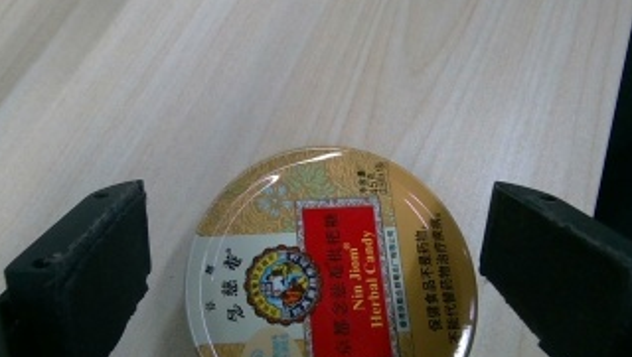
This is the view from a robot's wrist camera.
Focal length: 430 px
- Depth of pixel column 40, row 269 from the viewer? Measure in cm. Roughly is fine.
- roughly 6 centimetres
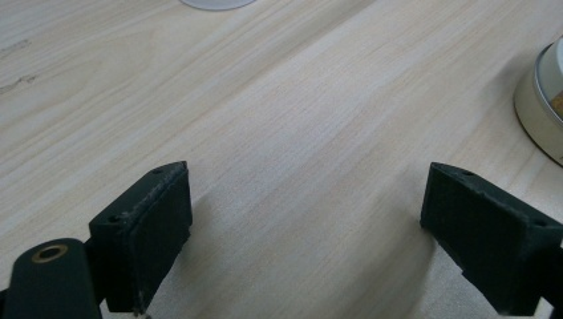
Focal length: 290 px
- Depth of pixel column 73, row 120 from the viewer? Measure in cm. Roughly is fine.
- roughly 12 centimetres
